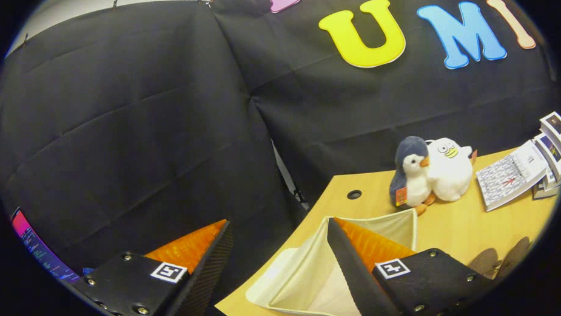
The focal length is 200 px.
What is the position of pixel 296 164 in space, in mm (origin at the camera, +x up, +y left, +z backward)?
(-38, -85, -1026)

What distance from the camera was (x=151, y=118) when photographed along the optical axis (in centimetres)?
58.1

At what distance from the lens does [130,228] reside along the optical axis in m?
0.48

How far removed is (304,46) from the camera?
72.4 centimetres

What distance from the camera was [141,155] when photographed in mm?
548

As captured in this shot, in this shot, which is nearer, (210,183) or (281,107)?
(210,183)

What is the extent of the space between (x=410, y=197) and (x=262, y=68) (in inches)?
33.90

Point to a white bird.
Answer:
(450,167)

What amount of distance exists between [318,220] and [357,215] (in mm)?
139

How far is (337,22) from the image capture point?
0.60 m

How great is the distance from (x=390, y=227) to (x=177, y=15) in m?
1.23

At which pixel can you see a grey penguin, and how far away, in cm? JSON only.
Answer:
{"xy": [410, 170], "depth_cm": 41.8}

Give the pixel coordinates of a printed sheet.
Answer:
[510, 173]

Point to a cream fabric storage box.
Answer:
(304, 282)

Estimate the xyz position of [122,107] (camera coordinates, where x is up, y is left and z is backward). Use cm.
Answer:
(18.5, 53.7, -49.8)

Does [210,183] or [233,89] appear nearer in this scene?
[210,183]

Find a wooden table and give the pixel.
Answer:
[455,234]

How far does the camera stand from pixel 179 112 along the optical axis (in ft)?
2.18

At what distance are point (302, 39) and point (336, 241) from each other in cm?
87.4

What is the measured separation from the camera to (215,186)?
745 mm

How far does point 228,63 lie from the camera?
849 mm
